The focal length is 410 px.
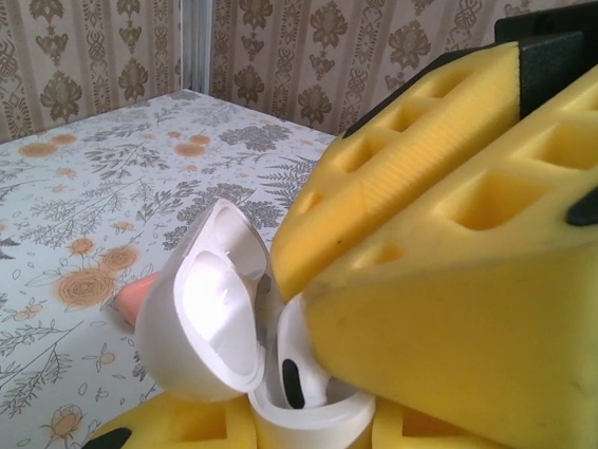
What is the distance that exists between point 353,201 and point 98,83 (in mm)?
700

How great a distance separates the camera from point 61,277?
0.343 meters

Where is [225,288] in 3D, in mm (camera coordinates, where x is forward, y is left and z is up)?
(75, 13, -12)

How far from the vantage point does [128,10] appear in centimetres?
65.6

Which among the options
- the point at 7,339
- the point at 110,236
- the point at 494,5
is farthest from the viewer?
the point at 494,5

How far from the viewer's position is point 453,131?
0.251ft

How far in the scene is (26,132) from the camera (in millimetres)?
575

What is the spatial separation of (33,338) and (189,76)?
0.651 meters

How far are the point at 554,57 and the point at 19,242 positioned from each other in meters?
0.419

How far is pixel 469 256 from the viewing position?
0.044 metres

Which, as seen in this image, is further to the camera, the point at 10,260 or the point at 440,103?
the point at 10,260

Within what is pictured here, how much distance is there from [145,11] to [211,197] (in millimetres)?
411

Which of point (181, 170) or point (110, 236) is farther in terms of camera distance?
point (181, 170)

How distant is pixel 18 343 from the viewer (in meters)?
0.285

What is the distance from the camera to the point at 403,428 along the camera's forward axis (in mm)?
62

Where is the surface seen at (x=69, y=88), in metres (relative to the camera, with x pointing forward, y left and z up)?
(0.610, 0.339, 0.201)

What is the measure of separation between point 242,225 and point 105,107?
68.2cm

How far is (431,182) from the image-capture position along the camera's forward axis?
7.7 centimetres

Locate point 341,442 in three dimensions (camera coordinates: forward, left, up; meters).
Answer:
(0.060, -0.006, -0.032)

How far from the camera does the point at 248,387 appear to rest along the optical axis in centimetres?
6.0

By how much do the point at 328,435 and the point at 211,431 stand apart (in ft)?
0.071

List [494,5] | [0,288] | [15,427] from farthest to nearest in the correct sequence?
[494,5], [0,288], [15,427]

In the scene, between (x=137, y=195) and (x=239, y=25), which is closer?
(x=137, y=195)
